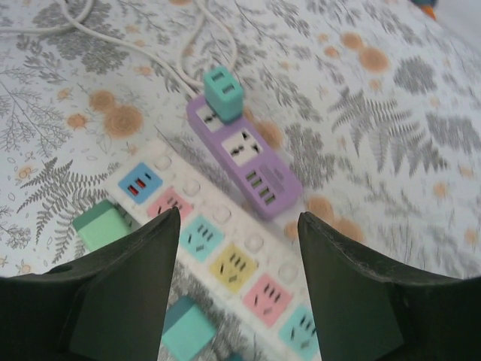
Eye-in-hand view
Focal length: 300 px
Give the teal plug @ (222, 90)'s location relative to the fingertip point as (x, y, z) in meters; axes follow the camera with x right, y down, z forward.
(-0.017, -0.105, 0.137)
